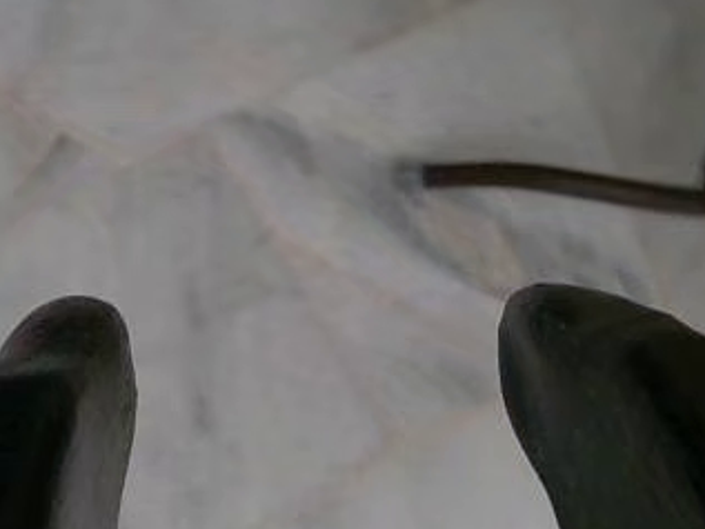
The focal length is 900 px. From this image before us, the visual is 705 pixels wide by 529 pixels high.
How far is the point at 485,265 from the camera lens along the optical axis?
78.3cm

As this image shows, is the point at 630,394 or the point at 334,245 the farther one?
the point at 334,245

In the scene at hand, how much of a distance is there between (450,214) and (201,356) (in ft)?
0.819

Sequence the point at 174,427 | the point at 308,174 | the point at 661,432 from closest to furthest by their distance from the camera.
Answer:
the point at 661,432, the point at 174,427, the point at 308,174

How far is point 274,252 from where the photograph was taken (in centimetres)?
75.8

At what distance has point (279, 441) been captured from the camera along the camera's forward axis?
2.310 ft

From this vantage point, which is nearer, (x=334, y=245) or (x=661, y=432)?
(x=661, y=432)

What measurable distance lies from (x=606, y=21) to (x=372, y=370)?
415 mm

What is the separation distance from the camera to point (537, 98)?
2.803 feet

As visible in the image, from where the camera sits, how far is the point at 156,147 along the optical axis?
77.9 cm

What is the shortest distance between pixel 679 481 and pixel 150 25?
0.814 meters

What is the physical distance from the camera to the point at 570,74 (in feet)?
2.845

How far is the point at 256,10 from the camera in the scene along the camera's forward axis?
837 mm

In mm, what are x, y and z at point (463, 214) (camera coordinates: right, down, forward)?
(93, -42, 799)

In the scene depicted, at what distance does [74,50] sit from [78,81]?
0.033 m

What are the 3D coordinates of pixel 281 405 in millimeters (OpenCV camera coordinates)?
(-58, 113, 714)

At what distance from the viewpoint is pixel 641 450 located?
0.241 feet

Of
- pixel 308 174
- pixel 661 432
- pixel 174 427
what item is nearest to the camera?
pixel 661 432

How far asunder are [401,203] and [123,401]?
704mm

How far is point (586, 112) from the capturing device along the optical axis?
0.858 metres

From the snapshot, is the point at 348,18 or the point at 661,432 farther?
the point at 348,18

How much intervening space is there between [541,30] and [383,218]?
0.827ft

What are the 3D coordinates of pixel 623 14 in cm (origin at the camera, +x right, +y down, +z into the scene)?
(25.3, -23.6, 89.1)
